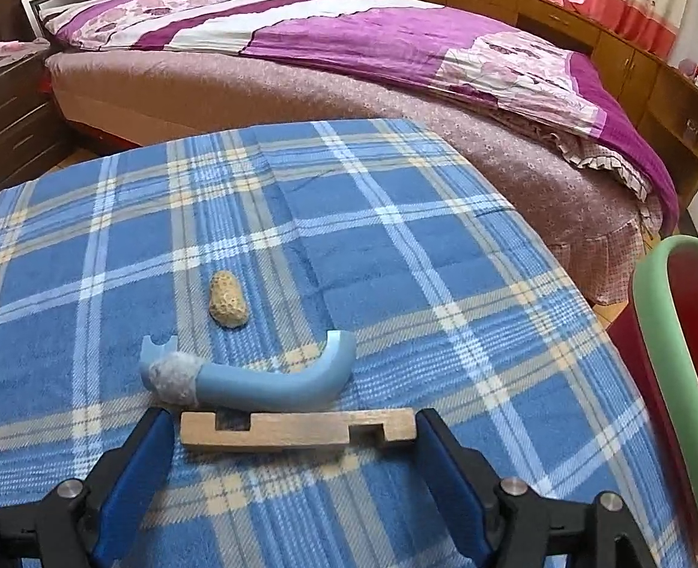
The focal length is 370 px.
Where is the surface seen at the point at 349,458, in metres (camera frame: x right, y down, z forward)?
(0.001, 0.057, 0.112)

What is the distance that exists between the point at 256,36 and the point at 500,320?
830 millimetres

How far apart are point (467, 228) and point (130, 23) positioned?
146.6 cm

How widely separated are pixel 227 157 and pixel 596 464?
25.9cm

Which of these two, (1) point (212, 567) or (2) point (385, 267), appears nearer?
(1) point (212, 567)

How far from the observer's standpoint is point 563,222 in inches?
20.07

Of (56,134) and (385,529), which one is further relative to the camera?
(56,134)

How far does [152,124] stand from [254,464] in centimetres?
102.4

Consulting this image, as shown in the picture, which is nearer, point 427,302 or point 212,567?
point 212,567

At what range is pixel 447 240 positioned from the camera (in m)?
0.190

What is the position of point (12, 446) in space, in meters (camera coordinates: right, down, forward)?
(-0.127, 0.061, 0.087)

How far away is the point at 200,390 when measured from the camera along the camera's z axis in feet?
0.343

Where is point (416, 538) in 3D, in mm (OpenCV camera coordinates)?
(25, 80, 97)

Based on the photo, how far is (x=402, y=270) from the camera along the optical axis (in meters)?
0.170

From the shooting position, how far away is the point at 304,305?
0.150 meters

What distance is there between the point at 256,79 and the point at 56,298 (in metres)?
0.654

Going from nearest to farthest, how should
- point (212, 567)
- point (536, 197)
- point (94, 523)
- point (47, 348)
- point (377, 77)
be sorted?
point (94, 523), point (212, 567), point (47, 348), point (536, 197), point (377, 77)

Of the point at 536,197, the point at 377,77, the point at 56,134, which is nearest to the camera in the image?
the point at 536,197

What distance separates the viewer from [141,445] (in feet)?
0.267

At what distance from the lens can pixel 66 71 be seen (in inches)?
33.89

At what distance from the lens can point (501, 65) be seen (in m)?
0.546

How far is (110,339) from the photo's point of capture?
0.126m

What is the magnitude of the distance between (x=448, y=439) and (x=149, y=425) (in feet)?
0.288
